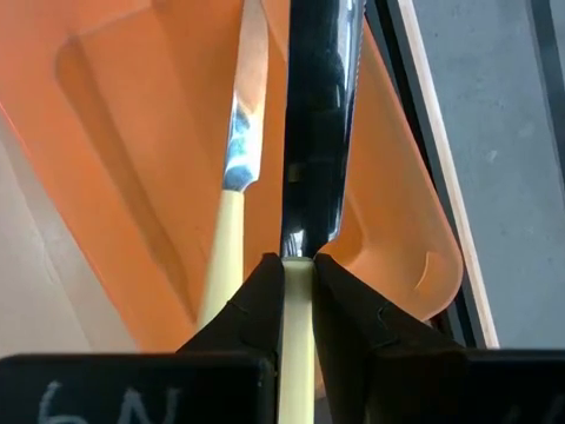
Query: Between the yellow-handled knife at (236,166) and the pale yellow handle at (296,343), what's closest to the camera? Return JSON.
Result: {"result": "pale yellow handle"}
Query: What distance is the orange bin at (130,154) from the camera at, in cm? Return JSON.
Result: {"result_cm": 18.8}
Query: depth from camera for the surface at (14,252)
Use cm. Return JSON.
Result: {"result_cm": 17.6}
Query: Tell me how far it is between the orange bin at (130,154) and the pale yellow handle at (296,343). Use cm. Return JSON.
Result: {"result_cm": 13.4}
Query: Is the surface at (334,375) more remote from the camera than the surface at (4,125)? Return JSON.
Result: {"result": false}
